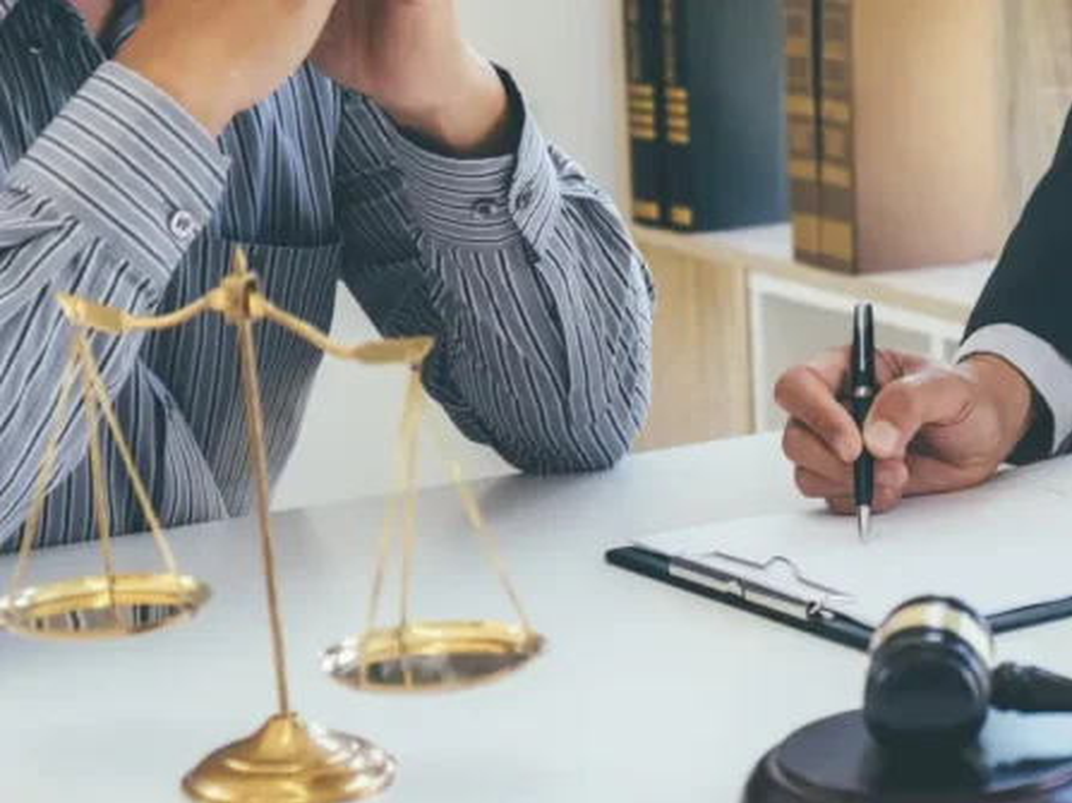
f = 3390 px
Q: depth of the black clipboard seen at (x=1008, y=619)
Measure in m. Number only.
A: 1.52
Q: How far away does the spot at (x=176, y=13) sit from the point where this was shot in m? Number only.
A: 1.63
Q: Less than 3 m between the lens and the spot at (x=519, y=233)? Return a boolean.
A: true
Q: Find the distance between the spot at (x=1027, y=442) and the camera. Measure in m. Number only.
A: 1.84
